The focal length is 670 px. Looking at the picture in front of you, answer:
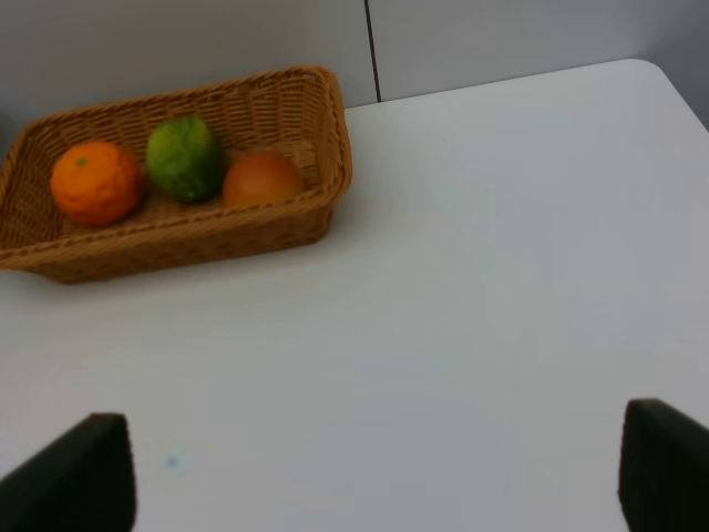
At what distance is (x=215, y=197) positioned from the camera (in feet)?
1.931

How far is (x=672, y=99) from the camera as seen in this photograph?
611mm

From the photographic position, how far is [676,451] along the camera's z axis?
99 millimetres

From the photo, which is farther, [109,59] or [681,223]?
[109,59]

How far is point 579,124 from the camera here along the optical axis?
60.8 centimetres

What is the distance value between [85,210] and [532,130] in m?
0.396

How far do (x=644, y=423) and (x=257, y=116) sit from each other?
1.878 ft

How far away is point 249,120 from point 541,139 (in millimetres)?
270

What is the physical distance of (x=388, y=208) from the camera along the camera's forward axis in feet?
1.871

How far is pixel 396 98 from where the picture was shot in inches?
26.89

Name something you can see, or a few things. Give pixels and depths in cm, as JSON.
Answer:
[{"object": "tan basket", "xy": [331, 132], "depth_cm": 56.1}]

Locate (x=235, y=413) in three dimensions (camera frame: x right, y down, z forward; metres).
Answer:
(-0.079, 0.096, 0.450)

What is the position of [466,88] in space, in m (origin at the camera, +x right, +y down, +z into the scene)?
(0.115, -0.184, 0.678)

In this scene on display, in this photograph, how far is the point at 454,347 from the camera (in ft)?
1.507

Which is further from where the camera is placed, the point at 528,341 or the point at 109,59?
the point at 109,59

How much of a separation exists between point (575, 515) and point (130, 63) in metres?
0.532

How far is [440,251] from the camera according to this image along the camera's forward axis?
525 millimetres

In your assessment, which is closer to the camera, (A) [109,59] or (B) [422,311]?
(B) [422,311]
